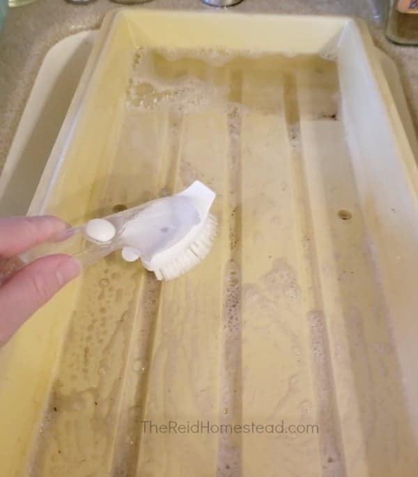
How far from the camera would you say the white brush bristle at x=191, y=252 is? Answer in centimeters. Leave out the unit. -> 60.9
